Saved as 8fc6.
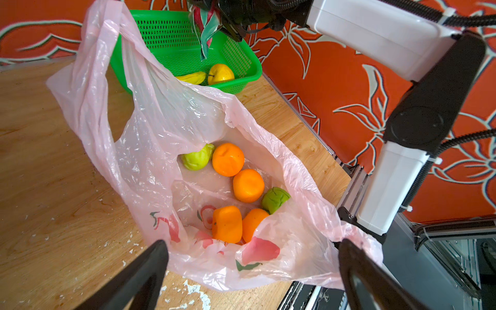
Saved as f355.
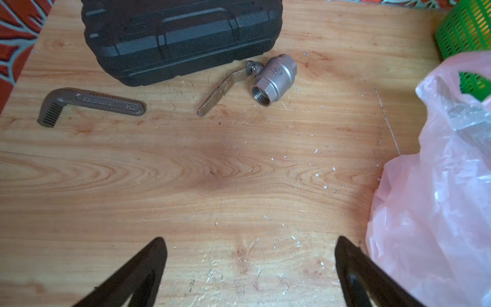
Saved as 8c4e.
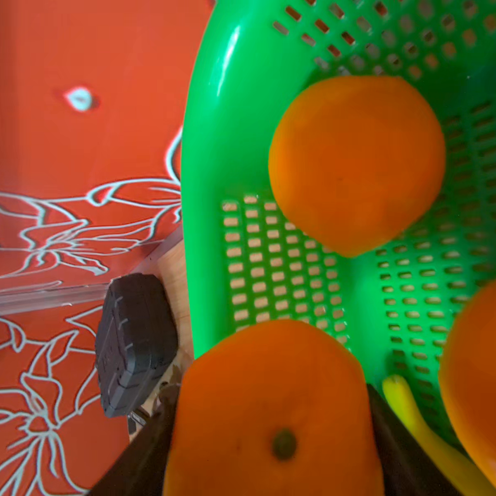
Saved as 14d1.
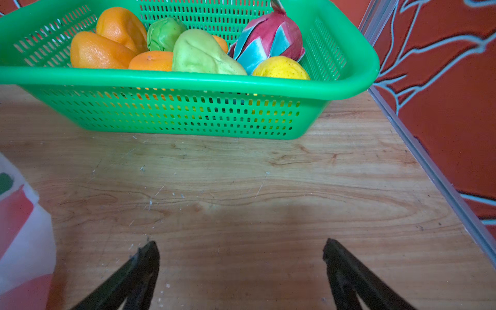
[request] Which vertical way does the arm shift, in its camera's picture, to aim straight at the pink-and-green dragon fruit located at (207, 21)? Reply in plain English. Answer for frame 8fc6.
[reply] That's a move up.
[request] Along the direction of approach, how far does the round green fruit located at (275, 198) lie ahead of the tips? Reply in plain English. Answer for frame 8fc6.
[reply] Something like 249 mm.
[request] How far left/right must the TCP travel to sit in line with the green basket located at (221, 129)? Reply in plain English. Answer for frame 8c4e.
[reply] Maybe 27 mm left.
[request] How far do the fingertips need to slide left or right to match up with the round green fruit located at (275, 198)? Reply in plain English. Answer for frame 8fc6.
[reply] Probably 59 mm right.
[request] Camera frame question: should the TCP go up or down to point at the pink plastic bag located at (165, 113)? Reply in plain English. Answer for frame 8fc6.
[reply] Move up in the image.
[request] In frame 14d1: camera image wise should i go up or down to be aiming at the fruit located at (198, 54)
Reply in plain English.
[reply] Up, toward the fruit located at (198, 54).
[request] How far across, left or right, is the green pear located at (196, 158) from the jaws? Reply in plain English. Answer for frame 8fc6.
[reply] Roughly 118 mm left.
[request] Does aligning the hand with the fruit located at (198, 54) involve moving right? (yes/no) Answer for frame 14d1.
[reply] No
